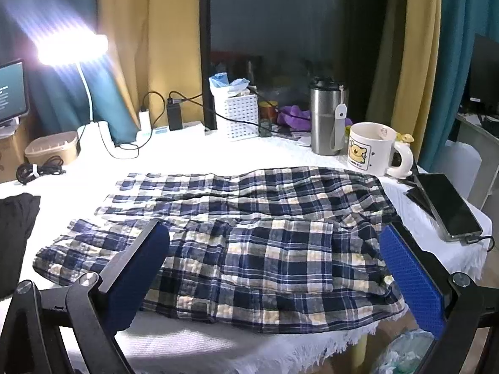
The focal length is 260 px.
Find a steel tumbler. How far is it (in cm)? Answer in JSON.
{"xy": [326, 119], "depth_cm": 53.6}
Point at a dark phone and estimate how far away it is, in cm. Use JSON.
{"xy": [446, 204], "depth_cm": 36.4}
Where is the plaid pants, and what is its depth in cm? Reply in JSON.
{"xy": [235, 242], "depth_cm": 29.2}
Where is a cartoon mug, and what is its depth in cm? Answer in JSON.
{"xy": [374, 149], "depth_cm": 46.6}
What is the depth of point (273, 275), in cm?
25.8
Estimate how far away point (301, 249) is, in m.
0.283
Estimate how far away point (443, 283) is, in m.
0.062
